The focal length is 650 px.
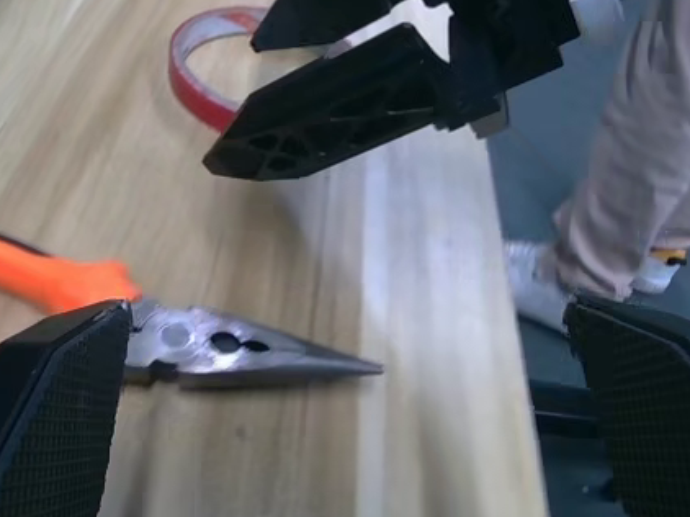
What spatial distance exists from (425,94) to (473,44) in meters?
0.022

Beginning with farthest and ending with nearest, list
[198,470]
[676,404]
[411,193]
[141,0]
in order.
[141,0], [411,193], [198,470], [676,404]

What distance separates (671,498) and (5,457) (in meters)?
0.075

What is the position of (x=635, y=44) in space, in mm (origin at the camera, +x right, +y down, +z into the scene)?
(399, -295, 909)

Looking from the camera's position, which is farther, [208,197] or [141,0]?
[141,0]

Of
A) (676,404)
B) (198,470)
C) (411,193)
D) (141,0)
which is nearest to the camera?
(676,404)

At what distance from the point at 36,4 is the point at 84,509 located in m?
0.277

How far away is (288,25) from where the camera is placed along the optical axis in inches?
9.17

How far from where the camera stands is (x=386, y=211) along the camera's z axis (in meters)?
0.247

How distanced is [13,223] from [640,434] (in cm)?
19.1

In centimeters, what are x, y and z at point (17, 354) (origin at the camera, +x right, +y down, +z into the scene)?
(-3.9, 1.1, 7.4)

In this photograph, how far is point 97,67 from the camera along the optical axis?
0.265m

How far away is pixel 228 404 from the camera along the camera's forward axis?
179 mm

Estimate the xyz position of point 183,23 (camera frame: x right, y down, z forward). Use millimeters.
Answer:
(-73, -107, 288)

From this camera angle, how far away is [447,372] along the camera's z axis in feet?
0.673

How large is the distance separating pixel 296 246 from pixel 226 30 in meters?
0.136

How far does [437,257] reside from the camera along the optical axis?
237mm

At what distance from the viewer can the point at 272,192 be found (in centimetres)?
24.0

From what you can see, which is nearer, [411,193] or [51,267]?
[51,267]

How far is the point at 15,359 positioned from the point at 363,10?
182mm

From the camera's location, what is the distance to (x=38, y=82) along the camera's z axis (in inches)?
9.85

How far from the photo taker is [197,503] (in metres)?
0.160

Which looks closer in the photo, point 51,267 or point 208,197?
point 51,267
